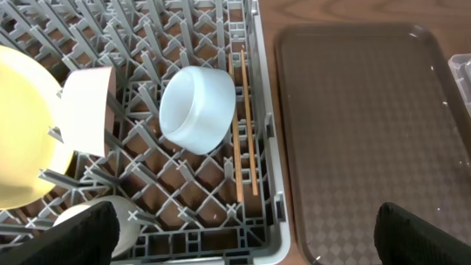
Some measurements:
(1) Which way, and how far, should the hand shift sideways to be centered on the cup at 197,108?
Solution: 0.051 m left
(2) Do I correct left or right to get aligned with the round yellow plate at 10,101?
Solution: left
(3) How much farther forward along the gripper's axis is the round yellow plate than the fingertips?
Solution: 0.245 m
(4) If the end effector travels 0.4 m straight along where it's pointed, does it stop short of the cup at 197,108? (yes/no)
Solution: no
